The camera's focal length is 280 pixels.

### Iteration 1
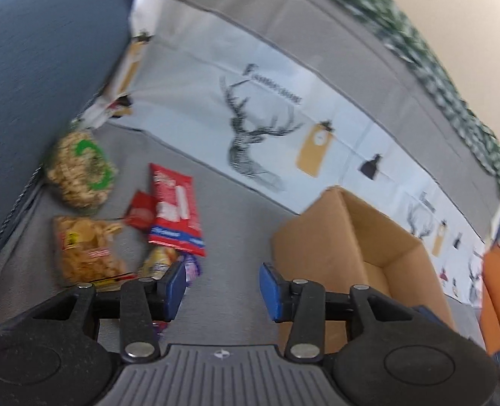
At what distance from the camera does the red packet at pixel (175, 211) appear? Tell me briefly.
0.316m, roughly.
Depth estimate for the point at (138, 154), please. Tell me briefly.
0.365m.
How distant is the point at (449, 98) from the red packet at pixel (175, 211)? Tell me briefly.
0.789m

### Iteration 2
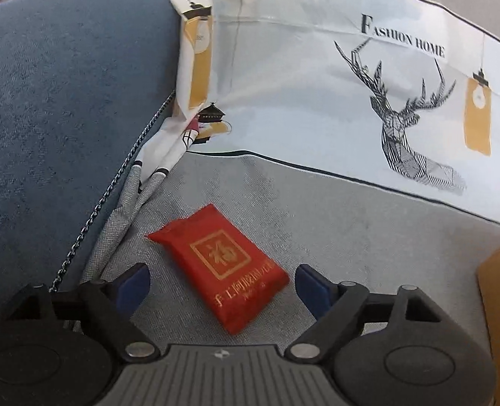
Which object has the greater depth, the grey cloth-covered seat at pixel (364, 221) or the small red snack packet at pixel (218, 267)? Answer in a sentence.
The grey cloth-covered seat, it's more distant.
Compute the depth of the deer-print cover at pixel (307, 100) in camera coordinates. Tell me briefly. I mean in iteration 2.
Approximately 0.314m.
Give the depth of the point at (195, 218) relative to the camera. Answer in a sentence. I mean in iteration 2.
I'd say 0.178m.
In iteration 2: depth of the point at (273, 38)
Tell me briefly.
Estimated at 0.307m.
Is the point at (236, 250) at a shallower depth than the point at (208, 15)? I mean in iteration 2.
yes
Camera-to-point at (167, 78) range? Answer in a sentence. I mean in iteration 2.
I'd say 0.226m.
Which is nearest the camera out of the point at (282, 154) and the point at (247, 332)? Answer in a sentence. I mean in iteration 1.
The point at (247, 332) sits closer.
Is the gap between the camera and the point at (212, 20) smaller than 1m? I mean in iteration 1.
yes
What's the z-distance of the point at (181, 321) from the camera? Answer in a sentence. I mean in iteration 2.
I'd estimate 0.145m.
